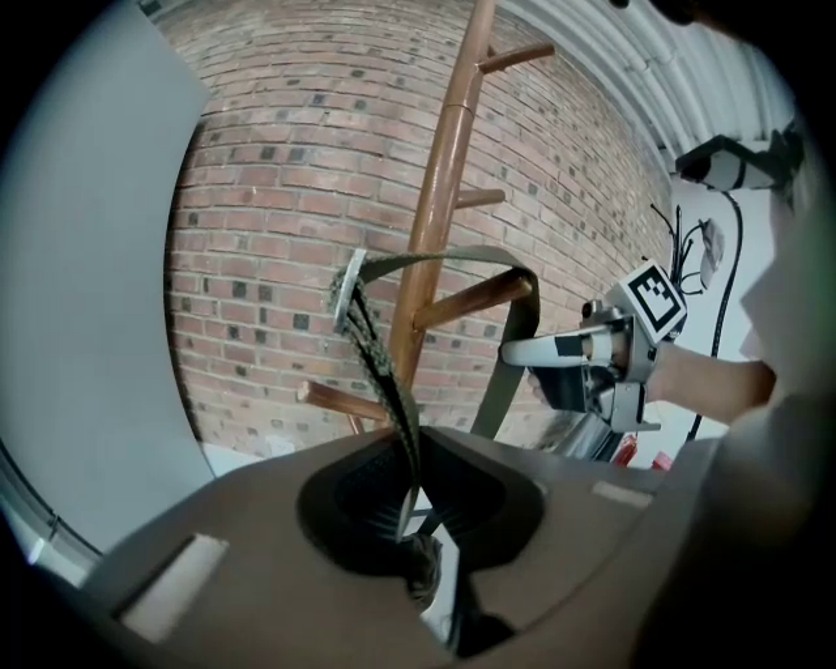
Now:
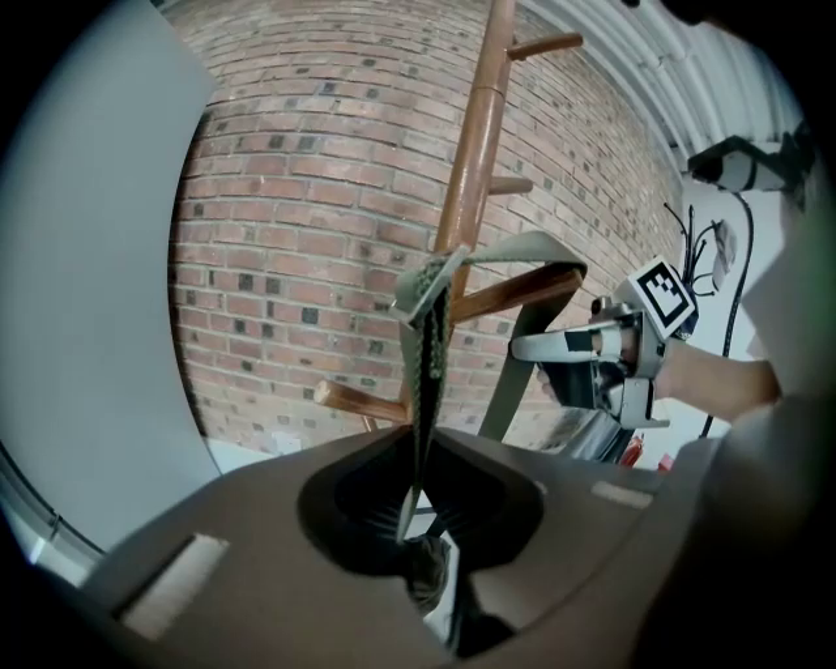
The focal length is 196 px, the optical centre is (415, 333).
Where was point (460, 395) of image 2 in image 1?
[450, 397]
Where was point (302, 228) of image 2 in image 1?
[293, 237]
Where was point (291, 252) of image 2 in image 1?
[283, 261]
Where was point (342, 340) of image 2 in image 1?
[333, 345]
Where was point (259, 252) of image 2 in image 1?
[251, 261]
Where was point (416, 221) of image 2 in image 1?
[402, 229]
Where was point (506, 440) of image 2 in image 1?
[500, 441]
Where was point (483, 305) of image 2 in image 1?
[446, 309]
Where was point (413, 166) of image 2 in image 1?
[399, 176]
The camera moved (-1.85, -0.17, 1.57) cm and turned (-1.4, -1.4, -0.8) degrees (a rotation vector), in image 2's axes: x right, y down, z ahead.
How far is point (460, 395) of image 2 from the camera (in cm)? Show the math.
Same point in image 1: (450, 397)
Lens distortion: small
With the camera's turn undone = (450, 397) rotated by (1.4, 1.4, 0.8) degrees = (454, 393)
Disparity in x = 454 - 460 = -6 px, too small to triangulate
Depth ≈ 62.6 cm
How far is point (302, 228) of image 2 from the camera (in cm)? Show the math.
Same point in image 1: (293, 237)
Lens distortion: too large to triangulate
Depth ≈ 38.1 cm
